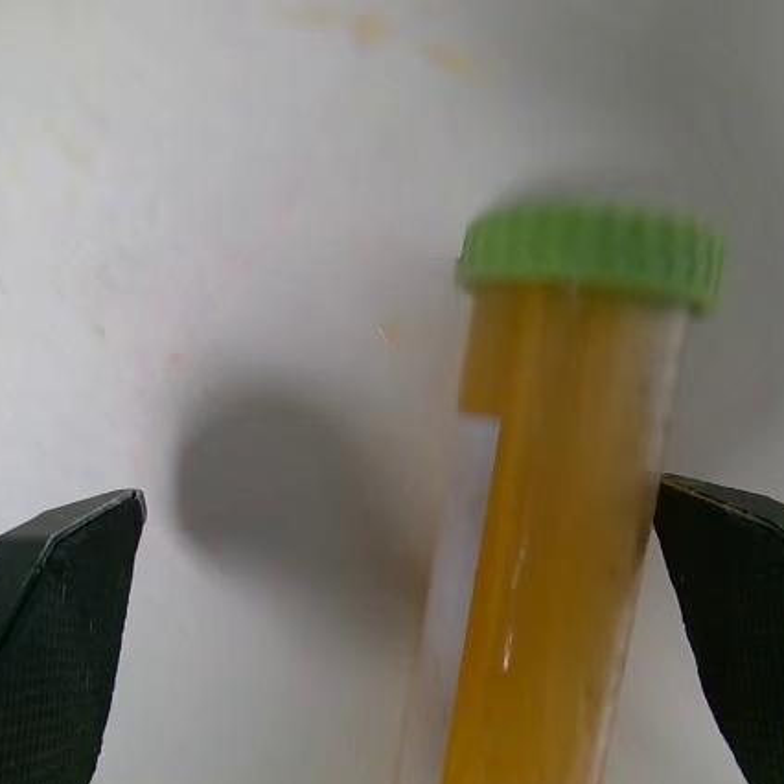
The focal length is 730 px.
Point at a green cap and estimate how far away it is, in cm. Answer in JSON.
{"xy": [657, 256], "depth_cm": 8.4}
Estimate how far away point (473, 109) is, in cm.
10.8
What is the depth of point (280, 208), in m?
0.11
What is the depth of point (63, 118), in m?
0.11
